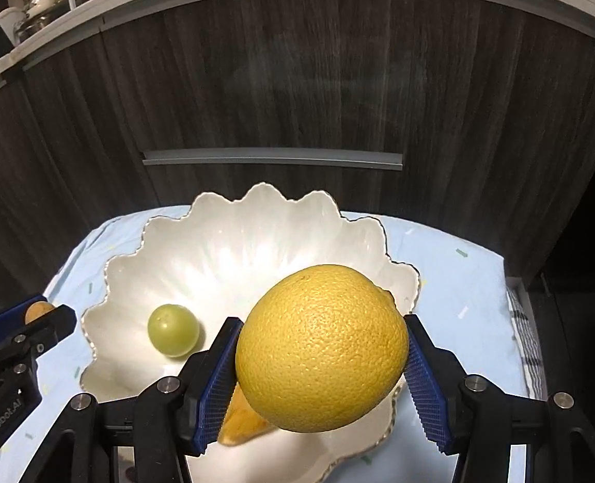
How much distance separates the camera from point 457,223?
25.05 inches

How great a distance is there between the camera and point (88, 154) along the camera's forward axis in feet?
2.282

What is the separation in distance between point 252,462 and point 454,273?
0.258 metres

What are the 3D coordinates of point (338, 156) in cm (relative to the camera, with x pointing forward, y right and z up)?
(58.5, 7.7, 16.2)

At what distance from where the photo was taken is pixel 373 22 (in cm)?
38.9

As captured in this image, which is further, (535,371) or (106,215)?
(106,215)

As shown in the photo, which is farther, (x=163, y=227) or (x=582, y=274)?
(x=582, y=274)

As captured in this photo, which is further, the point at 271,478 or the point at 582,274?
the point at 582,274

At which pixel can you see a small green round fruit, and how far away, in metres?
(172, 329), 0.248 metres

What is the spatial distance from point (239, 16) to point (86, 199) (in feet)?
2.449

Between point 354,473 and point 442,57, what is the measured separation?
0.542 meters

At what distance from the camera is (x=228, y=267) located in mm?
329

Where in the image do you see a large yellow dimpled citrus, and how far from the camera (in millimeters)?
(322, 347), 80 millimeters

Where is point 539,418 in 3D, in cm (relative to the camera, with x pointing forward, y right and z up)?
(5.3, 6.0, -4.5)

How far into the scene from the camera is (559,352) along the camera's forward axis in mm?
492

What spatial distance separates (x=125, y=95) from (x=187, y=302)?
1.689ft

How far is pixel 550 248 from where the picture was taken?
56.9 centimetres

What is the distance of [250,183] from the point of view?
26.65 inches

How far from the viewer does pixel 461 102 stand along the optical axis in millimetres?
446
